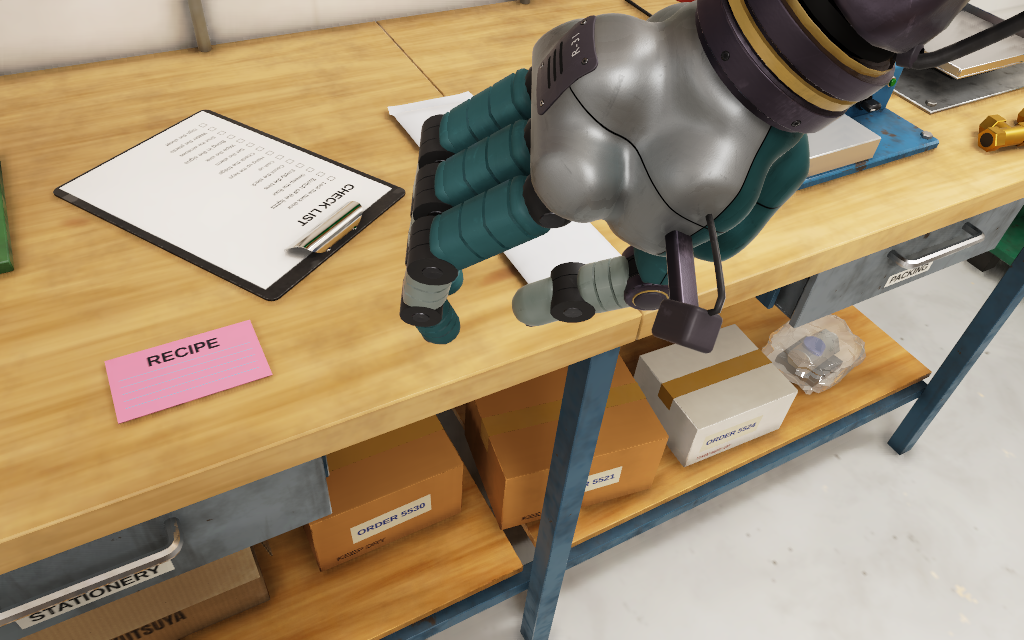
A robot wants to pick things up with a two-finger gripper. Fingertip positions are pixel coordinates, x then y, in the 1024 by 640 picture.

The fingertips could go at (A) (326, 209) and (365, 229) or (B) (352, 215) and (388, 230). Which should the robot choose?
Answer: A

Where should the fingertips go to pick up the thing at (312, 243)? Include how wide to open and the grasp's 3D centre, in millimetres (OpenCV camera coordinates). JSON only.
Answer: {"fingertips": [[312, 223], [348, 239]], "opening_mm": 48, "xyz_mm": [-195, -95, 809]}

